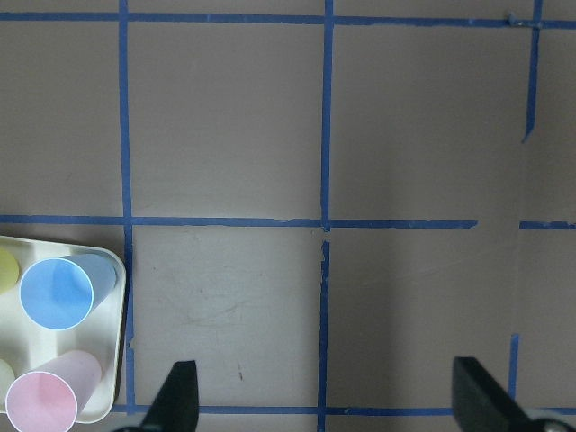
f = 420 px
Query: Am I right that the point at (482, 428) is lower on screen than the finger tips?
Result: yes
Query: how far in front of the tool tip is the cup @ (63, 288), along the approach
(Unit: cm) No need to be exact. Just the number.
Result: 31
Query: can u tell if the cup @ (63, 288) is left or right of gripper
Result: left
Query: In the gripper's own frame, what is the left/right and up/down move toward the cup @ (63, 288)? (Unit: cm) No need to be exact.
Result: 28 to the left, 6 down
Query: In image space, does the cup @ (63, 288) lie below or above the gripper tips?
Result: above
